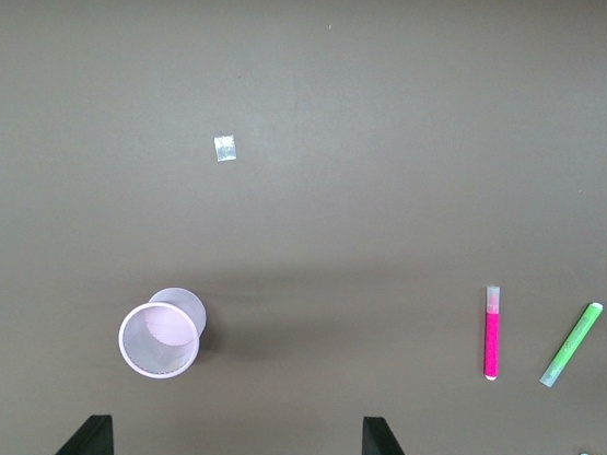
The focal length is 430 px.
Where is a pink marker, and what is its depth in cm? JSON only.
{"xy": [492, 291], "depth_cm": 56.9}
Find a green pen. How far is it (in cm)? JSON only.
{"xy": [594, 310], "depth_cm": 56.6}
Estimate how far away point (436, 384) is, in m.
0.594
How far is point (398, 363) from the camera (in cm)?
58.8
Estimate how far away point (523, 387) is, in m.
0.596
